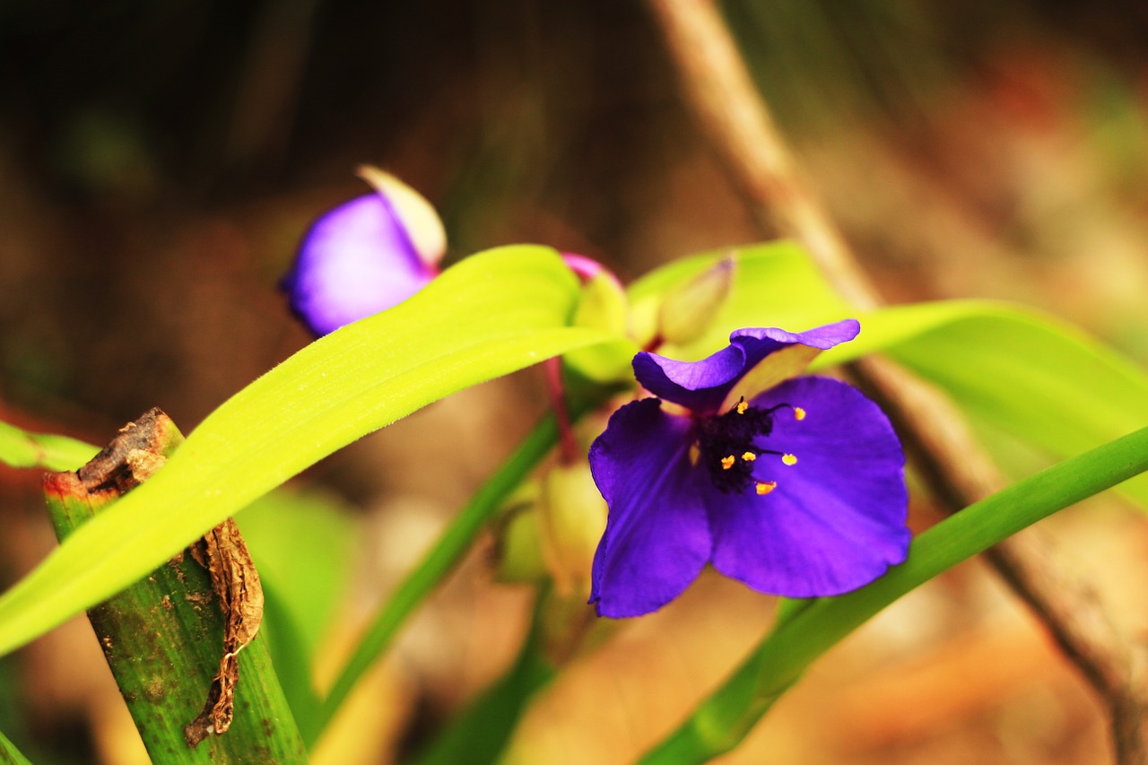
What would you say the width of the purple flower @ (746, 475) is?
29 millimeters
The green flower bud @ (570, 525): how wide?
7 millimeters
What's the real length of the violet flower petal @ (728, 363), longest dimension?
20 millimeters
